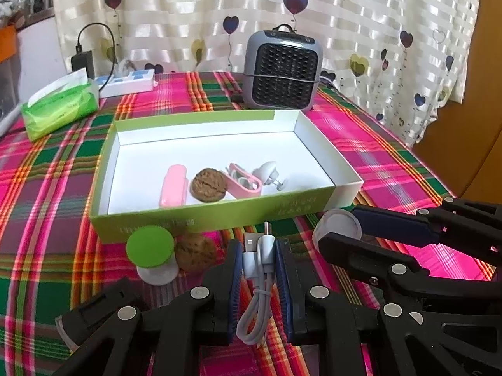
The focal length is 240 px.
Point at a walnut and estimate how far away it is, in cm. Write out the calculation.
Location: (208, 185)
Opposite edges: (193, 178), (225, 194)
Size in the image = √((225 - 193)² + (194 - 178)²) = 36 px
Physical size ≈ 3.1 cm
Depth = focal length × physical size / size in the image = 240 × 3.1 / 36 = 20.7 cm
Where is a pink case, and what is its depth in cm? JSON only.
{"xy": [173, 185], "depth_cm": 19.1}
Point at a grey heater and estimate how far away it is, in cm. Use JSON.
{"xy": [283, 71], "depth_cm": 32.6}
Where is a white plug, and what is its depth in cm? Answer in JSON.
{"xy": [270, 172], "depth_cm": 22.6}
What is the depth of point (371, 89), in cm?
69.8
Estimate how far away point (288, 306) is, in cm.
7.5
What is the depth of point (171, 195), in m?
0.184
